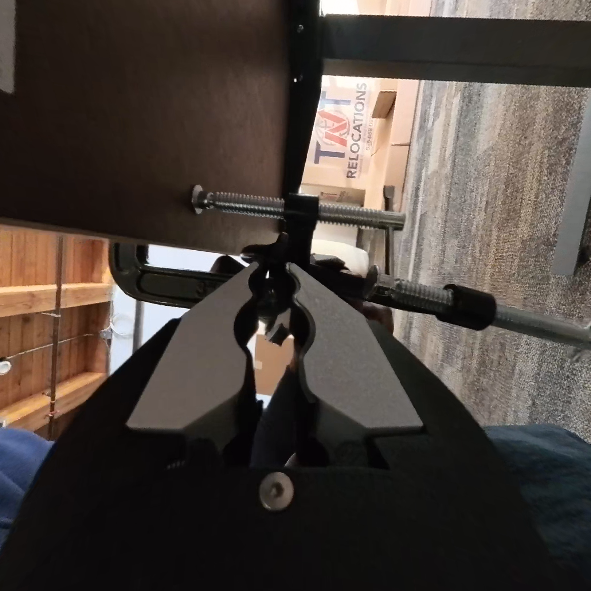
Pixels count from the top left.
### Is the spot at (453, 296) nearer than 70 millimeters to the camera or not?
No

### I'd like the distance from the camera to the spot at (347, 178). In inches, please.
114.2 inches

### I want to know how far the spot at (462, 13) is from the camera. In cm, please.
144.0 centimeters

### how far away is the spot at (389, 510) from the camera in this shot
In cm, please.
5.0 centimeters

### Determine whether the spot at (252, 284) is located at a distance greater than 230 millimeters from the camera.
No

